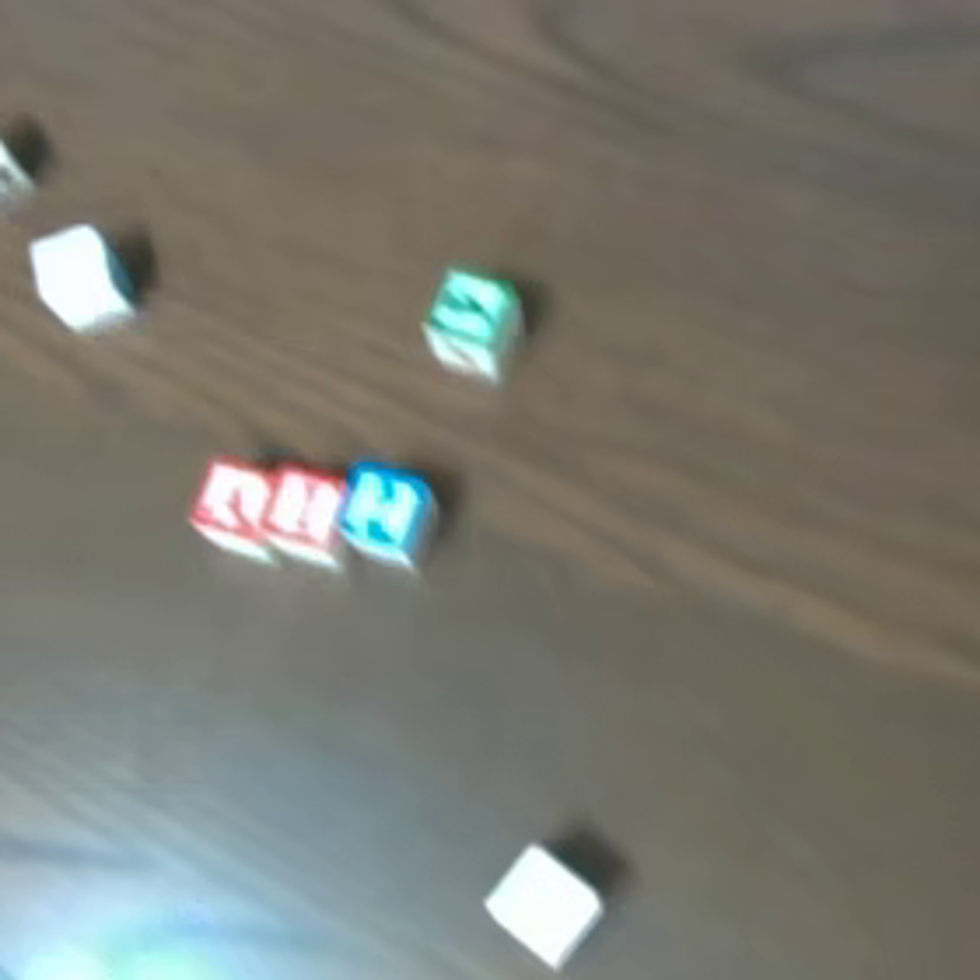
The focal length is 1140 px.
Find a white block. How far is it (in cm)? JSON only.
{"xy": [85, 281], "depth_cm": 50.2}
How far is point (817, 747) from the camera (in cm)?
43.8
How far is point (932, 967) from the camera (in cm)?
41.6
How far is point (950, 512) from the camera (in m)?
0.45
